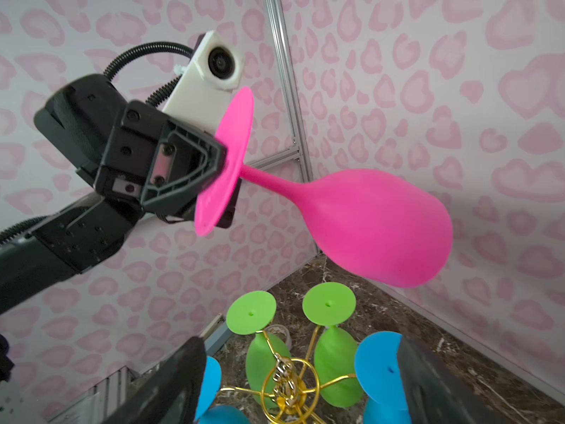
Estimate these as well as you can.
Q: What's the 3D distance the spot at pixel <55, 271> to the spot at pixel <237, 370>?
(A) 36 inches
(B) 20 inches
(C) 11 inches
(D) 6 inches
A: (B)
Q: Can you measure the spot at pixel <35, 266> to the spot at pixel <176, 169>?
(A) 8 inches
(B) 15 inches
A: (A)
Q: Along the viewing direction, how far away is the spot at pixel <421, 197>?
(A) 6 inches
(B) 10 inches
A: (A)
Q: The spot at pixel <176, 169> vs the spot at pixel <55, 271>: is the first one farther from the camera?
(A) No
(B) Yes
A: (A)
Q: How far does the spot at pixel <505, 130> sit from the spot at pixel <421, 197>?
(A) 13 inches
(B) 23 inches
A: (A)
